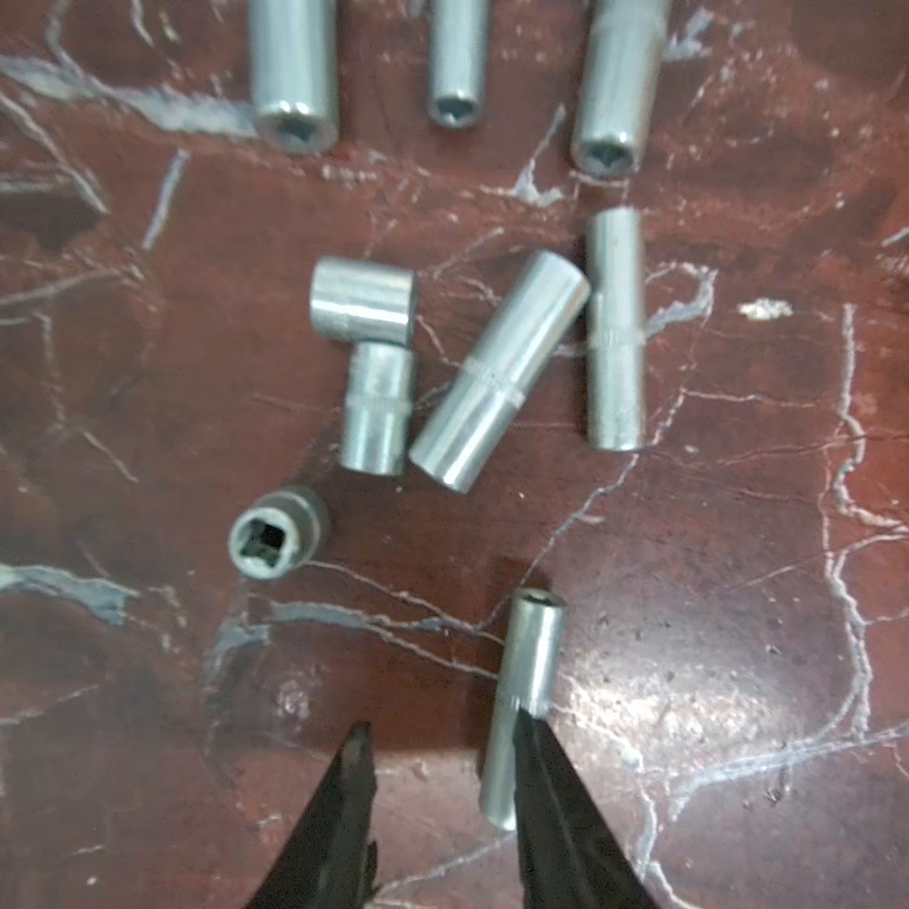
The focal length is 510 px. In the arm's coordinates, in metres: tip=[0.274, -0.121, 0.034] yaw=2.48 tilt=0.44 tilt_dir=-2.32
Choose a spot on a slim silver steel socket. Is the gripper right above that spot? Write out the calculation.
Slim silver steel socket: at (284, 48)
Going straight down, the gripper lands at: (443, 682)
Gap right in the image ≈ -0.030 m
Gap up in the image ≈ 0.121 m
Image right, in the arm's axes = (cos(yaw), sin(yaw)) = (cos(2.48), sin(2.48)) = (-0.789, 0.614)
Image up, in the arm's axes = (-sin(yaw), cos(yaw)) = (-0.614, -0.789)
Move = gap right × image right + gap up × image up = -0.030 × (-0.789, 0.614) + 0.121 × (-0.614, -0.789) = (-0.051, -0.114) m
Target = tip + move = (0.274, -0.121) + (-0.051, -0.114) = (0.223, -0.235) m
Length of the move = √((-0.051)² + (-0.114)²) = 0.125 m
Lined up (within 0.02 m)? 0.125 ≥ 0.02, so no
